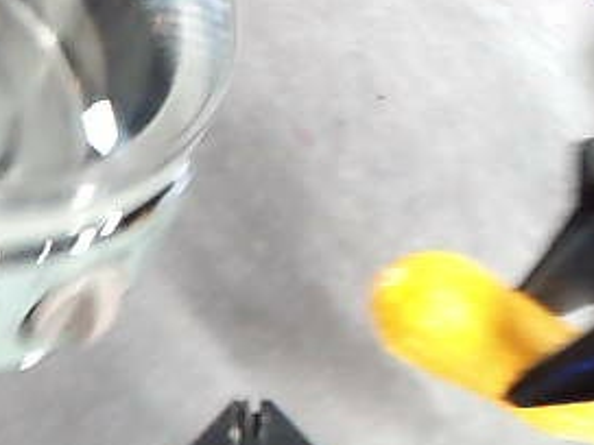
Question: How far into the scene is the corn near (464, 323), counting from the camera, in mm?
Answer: Close to 368mm.

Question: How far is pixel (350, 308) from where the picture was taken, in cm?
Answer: Looks like 52.9cm.

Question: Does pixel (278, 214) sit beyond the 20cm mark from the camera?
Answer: yep

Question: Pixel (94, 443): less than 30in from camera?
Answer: yep

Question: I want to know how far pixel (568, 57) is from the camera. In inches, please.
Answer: About 33.2in.

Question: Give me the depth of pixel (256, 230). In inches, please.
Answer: I'd say 20.7in.

